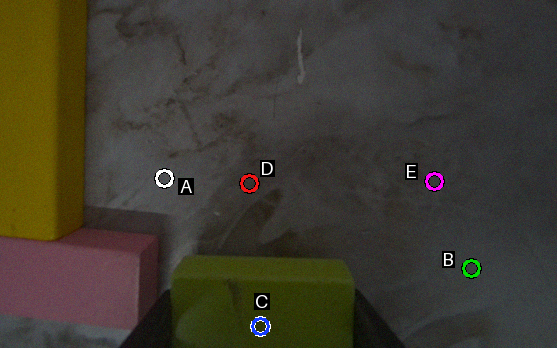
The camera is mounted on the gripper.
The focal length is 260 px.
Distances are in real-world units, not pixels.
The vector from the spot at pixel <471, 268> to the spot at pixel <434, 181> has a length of 4cm.
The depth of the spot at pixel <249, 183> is 10cm.
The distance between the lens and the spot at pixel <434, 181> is 10cm.
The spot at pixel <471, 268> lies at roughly 11cm from the camera.
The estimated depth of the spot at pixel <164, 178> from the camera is 10cm.
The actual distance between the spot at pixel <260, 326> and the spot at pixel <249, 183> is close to 5cm.
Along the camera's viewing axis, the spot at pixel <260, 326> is 9cm out.
